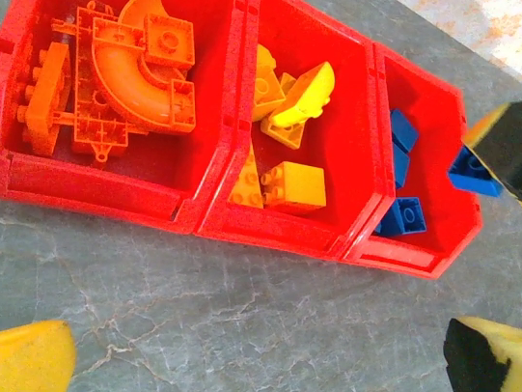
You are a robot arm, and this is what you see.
The containers at column 103, row 190 within 30 centimetres of the fingers' ends? (Y/N) Y
